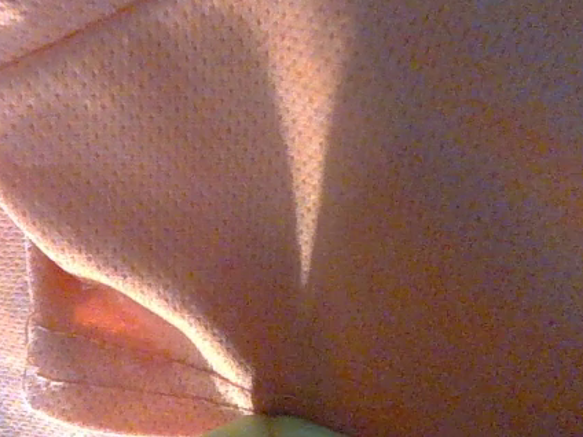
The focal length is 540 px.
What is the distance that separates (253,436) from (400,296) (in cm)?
3.1

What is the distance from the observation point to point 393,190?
0.256ft

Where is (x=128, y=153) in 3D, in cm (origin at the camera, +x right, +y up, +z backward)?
(-2.4, 0.9, -7.7)

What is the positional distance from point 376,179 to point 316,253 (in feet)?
0.048

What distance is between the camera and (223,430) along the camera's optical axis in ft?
0.269

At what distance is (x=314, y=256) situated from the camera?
0.083 meters

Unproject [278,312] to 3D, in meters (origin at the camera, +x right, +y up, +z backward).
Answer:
(-0.002, -0.015, -0.086)

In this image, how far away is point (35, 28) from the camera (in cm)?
7.3

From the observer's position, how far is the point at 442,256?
3.11 inches

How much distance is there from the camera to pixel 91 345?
0.296 feet

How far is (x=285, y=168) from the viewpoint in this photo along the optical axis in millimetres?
80

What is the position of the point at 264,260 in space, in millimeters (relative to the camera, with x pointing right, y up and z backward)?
(-4, -7, -84)

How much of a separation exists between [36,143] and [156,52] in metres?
0.021

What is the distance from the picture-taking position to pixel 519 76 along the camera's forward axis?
7.0 centimetres

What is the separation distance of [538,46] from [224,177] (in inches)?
1.77

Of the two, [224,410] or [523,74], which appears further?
[224,410]

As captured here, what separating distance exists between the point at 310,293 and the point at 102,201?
0.035m

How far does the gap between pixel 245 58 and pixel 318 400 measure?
56 mm

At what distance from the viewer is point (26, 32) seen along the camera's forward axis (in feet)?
0.238
